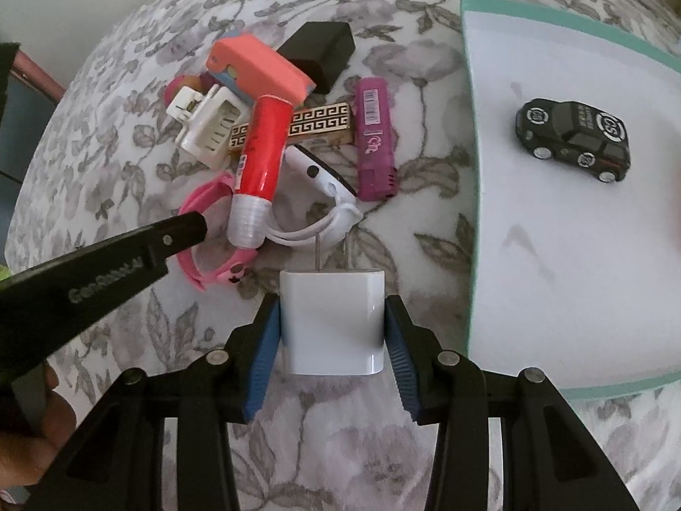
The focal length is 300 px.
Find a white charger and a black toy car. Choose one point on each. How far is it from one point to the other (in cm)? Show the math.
White charger: at (330, 311), depth: about 10.5 cm
Black toy car: at (572, 132), depth: about 10.4 cm
Gap across the image: about 14.0 cm
Depth gap = 10.5 - 10.4 = 0.1 cm
Total distance = sqrt(gap across the image^2 + depth gap^2) = sqrt(14.0^2 + 0.1^2) = 14.0 cm
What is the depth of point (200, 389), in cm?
6.2
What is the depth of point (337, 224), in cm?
14.0
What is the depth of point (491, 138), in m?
0.141
